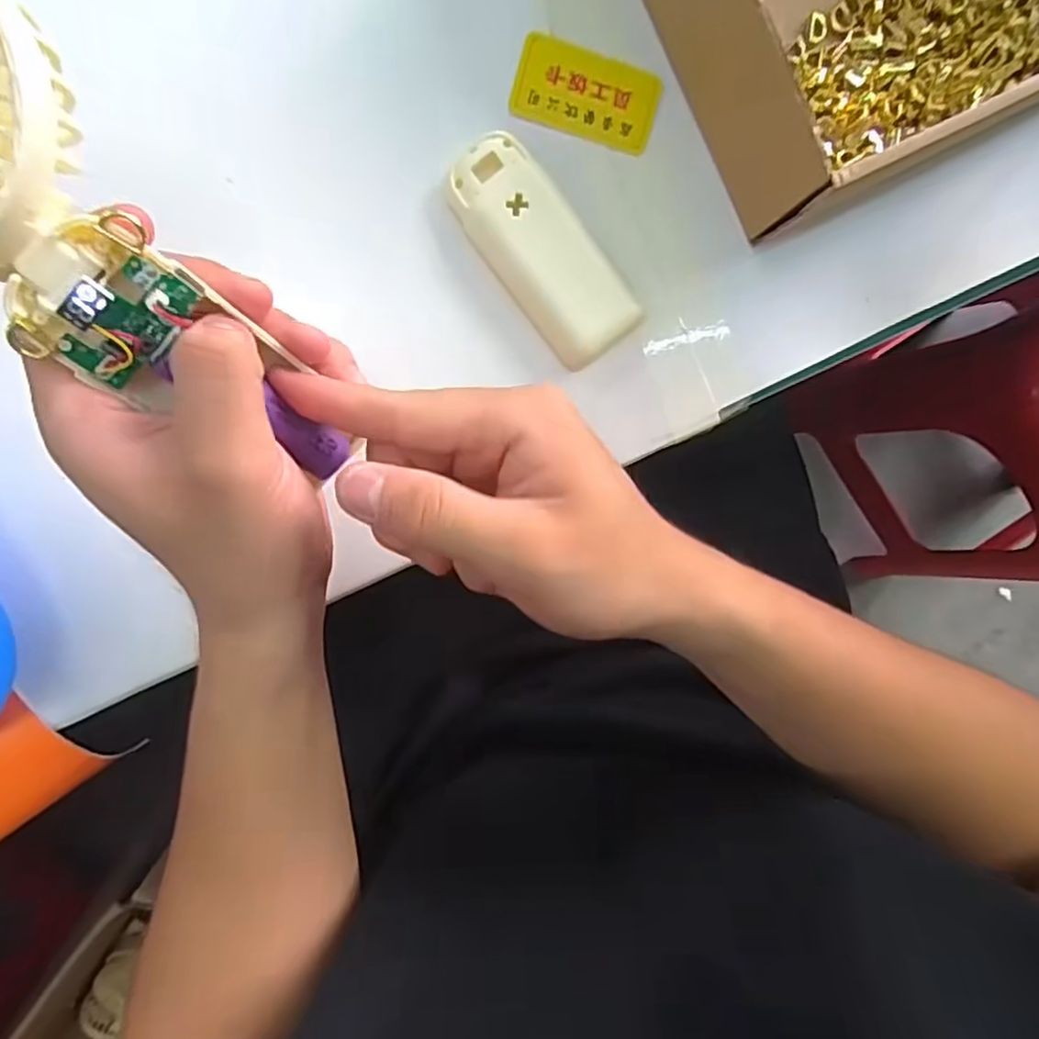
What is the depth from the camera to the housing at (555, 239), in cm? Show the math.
Edges: (467, 150), (608, 348)
Real size across the line of sight ~ 11.1 cm
Size in the image = sqrt((608 - 467)**2 + (348 - 150)**2) = 243 px
Focal length ~ 660 px
Distance from the camera = focal length * real size / size in the image = 660 * 11.1 / 243 = 30.1 cm
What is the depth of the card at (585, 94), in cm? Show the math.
Edges: (516, 69), (655, 117)
Real size across the line of sight ~ 6.7 cm
Size in the image = sqrt((655 - 516)**2 + (117 - 69)**2) = 147 px
Distance from the camera = focal length * real size / size in the image = 660 * 6.7 / 147 = 30.1 cm
